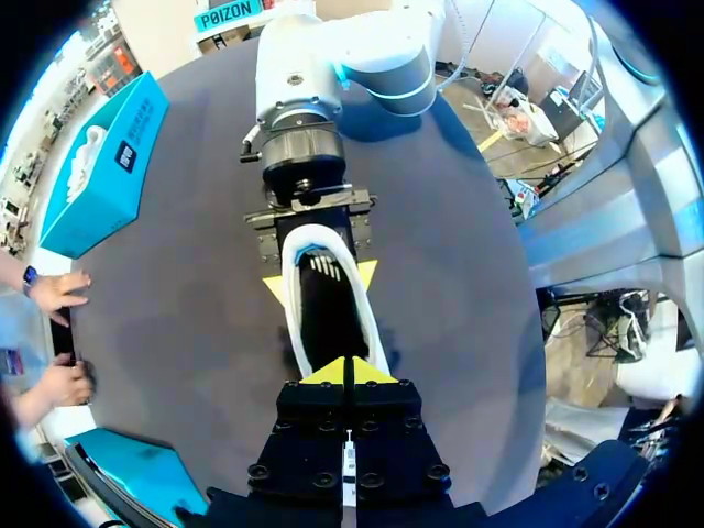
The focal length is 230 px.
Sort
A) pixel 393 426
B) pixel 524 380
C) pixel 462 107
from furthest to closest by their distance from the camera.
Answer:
pixel 462 107 → pixel 524 380 → pixel 393 426

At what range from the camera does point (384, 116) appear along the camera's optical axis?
345 millimetres

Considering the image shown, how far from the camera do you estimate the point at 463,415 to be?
252 mm

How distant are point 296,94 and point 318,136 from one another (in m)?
0.08

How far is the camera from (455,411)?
253 mm

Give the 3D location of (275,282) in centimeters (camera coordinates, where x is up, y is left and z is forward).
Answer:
(-1.2, 7.3, 21.9)

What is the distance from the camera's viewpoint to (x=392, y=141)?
332mm

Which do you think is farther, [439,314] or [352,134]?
[352,134]

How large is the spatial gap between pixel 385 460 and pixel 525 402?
1.260 ft

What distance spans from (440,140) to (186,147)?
18.56 inches

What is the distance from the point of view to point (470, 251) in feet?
0.99

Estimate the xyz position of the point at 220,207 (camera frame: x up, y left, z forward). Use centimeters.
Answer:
(9.1, 19.0, 29.4)

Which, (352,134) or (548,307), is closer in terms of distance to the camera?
(352,134)

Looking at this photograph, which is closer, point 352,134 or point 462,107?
point 352,134

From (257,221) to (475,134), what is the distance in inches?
70.70

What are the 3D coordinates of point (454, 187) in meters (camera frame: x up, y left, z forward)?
(0.128, -0.163, 0.321)

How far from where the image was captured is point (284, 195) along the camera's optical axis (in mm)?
199

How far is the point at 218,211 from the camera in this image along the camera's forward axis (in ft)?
0.96

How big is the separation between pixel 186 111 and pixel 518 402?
87.4 cm

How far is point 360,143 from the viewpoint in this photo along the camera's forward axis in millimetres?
327

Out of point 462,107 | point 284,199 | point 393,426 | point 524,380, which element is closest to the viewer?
point 393,426

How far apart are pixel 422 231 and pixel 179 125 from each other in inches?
21.16

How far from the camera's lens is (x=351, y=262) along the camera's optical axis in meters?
0.19
